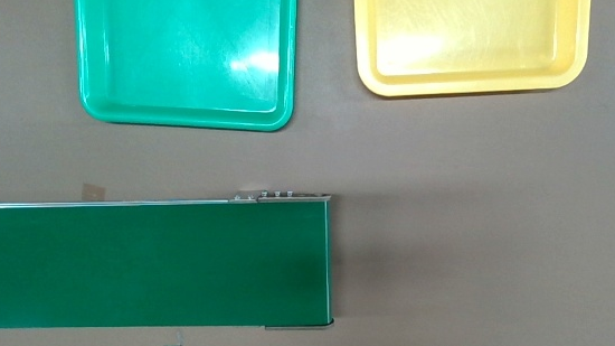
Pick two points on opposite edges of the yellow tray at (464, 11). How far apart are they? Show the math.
Physical size ≈ 26.7 cm
Opposite edges: (355, 14), (588, 14)
Size in the image = 588 - 355 = 233 px
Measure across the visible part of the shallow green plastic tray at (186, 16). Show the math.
Physical size ≈ 25.2 cm
Opposite edges: (77, 31), (294, 31)
Size in the image = 294 - 77 = 217 px
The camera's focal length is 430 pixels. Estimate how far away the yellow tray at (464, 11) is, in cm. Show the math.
Distance = focal length × physical size / size in the image = 430 × 26.7 / 233 = 49.3 cm
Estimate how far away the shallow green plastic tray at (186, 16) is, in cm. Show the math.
Distance = focal length × physical size / size in the image = 430 × 25.2 / 217 = 49.9 cm
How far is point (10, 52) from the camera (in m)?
0.523
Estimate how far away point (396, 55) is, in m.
0.521
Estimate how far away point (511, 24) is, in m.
0.514
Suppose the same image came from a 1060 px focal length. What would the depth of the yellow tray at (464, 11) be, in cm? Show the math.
Distance = focal length × physical size / size in the image = 1060 × 26.7 / 233 = 121.5 cm
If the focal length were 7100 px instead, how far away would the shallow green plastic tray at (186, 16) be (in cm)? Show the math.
Distance = focal length × physical size / size in the image = 7100 × 25.2 / 217 = 824.5 cm
